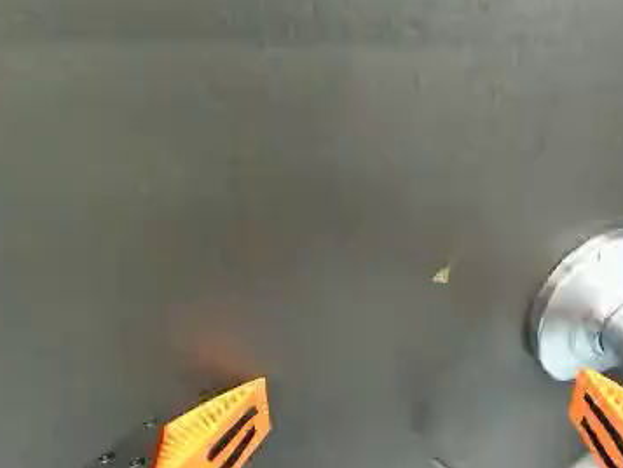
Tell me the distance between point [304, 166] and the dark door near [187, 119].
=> 3.6 centimetres
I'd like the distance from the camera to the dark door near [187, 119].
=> 13.9 centimetres
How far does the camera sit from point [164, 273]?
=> 15.4 centimetres
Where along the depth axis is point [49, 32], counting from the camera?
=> 12.9 centimetres
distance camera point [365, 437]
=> 19.4 centimetres
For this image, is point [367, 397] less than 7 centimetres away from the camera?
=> Nope
